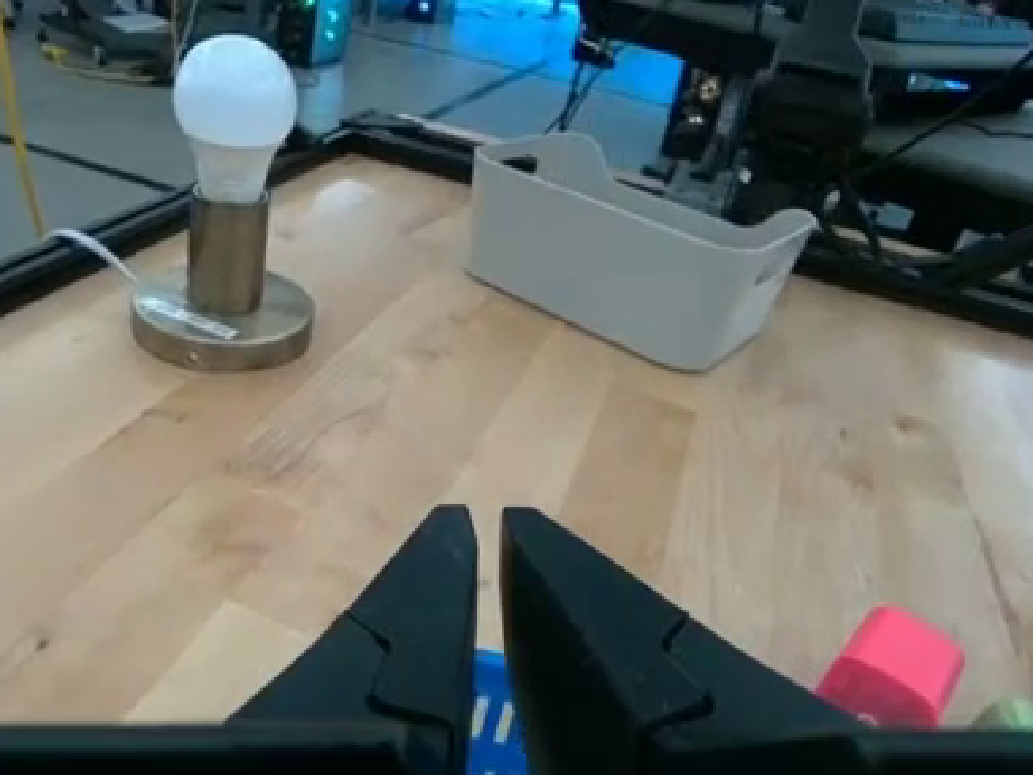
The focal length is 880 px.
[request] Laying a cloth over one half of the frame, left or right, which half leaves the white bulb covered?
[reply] Left.
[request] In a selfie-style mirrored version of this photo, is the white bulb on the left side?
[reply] No.
